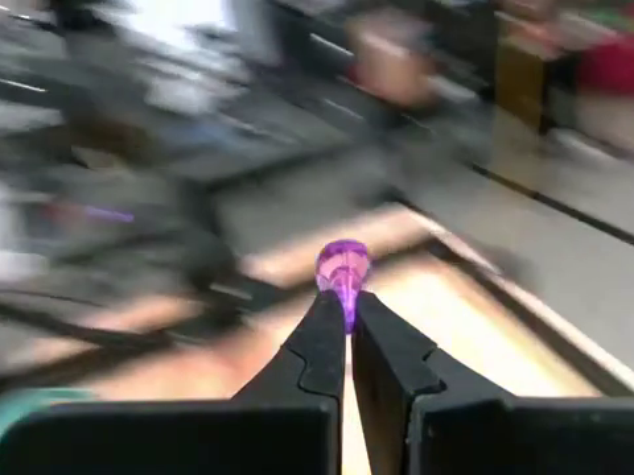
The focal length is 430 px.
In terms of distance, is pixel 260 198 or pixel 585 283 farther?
pixel 260 198

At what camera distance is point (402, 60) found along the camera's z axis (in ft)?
7.202

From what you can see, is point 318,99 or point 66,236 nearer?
point 66,236

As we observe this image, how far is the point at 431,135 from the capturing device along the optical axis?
3523 millimetres

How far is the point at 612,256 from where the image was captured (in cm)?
185.9

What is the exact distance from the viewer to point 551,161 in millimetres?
2801

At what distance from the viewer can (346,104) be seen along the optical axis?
11.365 ft

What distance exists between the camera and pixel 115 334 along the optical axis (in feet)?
2.106

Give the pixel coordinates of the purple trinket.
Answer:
[342,268]

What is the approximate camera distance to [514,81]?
287.1 centimetres

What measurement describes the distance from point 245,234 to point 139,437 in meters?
2.836

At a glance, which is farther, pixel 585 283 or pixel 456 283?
pixel 585 283

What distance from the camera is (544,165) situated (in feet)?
9.134

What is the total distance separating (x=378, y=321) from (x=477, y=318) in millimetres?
507

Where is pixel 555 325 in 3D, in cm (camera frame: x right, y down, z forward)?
(27.0, 10.0, 48.5)

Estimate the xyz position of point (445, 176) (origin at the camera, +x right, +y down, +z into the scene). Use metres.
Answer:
(0.900, -0.430, 2.996)

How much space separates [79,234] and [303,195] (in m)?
1.582

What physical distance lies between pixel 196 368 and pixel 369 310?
0.559 meters
